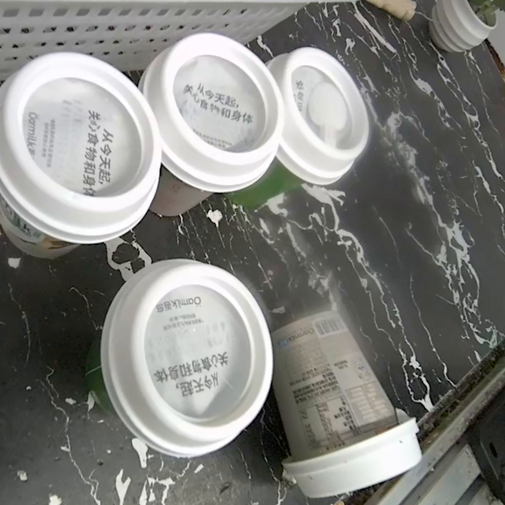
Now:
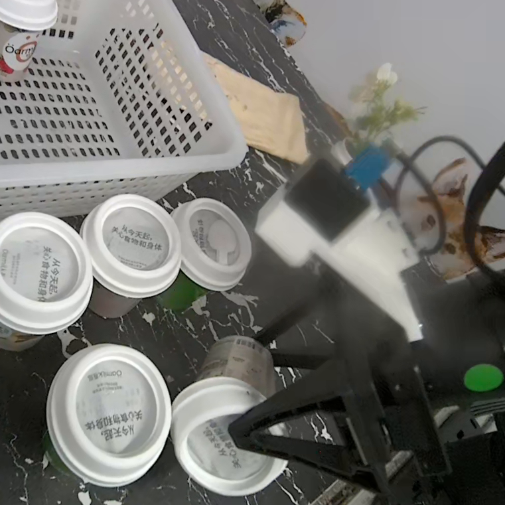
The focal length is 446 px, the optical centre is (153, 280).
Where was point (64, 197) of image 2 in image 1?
[114, 37]
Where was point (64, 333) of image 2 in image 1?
[115, 240]
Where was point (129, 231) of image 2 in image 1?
[207, 93]
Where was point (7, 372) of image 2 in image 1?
[38, 287]
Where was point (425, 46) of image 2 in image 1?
out of view
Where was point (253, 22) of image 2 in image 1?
out of view
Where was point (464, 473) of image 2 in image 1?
out of view
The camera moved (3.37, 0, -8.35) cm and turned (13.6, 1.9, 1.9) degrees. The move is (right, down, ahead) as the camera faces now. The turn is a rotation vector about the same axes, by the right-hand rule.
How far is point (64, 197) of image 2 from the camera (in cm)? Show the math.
Same point in image 1: (114, 37)
Lens distortion: small, but non-square pixels can throw off triangulation
Depth ≈ 32.2 cm
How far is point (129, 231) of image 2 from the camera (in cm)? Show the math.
Same point in image 1: (207, 93)
Lens distortion: small, but non-square pixels can throw off triangulation
Depth ≈ 31.6 cm
